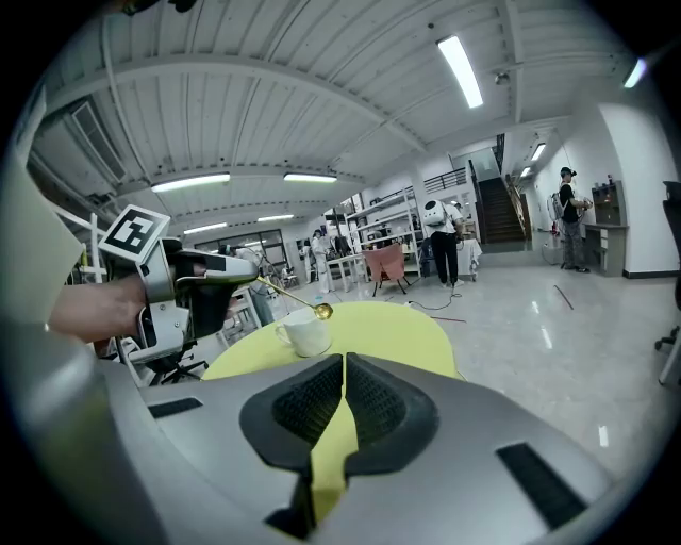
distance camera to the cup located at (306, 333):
1.0 ft.
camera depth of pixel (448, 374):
0.7 ft.
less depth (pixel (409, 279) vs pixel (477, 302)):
Pixel (477, 302).
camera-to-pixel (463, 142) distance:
8.0 ft.
